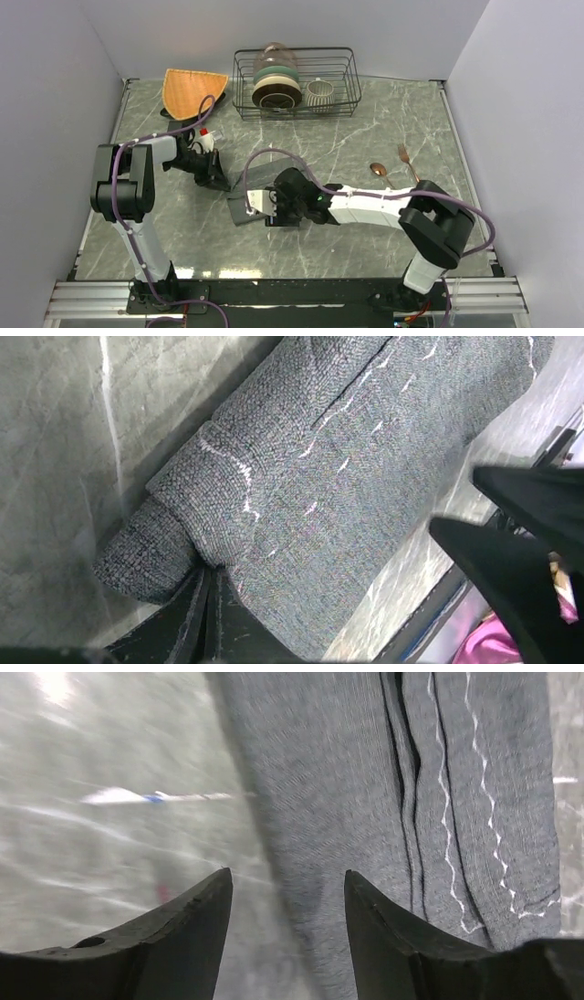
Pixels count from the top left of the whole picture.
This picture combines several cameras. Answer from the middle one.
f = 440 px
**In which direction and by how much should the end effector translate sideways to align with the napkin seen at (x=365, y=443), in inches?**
It's 2.6 inches to the right.

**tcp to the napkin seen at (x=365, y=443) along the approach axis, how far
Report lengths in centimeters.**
Around 7.1 centimeters forward.

